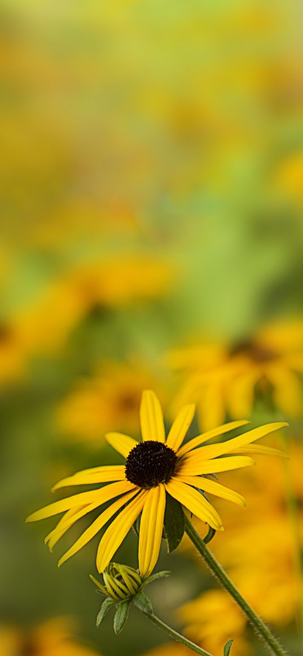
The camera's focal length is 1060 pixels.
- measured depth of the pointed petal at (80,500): 30.3 cm
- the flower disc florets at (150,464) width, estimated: 1.5 cm
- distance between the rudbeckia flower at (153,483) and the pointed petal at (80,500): 2.5 cm
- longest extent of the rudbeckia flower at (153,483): 7.4 cm
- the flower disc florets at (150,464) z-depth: 29.5 cm
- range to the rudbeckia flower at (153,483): 29.1 cm
